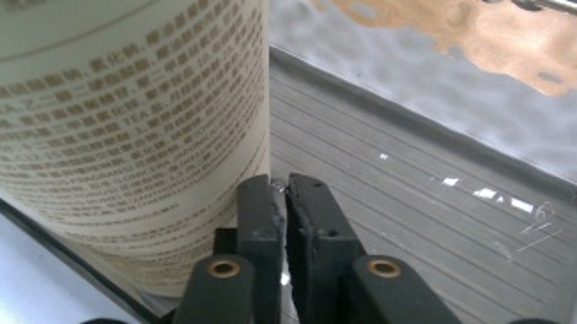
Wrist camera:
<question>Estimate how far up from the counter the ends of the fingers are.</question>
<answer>5.9 cm</answer>
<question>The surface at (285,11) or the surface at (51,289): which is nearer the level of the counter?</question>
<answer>the surface at (51,289)</answer>
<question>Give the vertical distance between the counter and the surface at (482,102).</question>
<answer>1.7 cm</answer>
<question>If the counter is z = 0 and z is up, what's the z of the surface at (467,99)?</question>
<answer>1.5 cm</answer>
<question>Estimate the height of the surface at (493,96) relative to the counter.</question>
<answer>2.2 cm</answer>
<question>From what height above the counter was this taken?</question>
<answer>16.4 cm</answer>
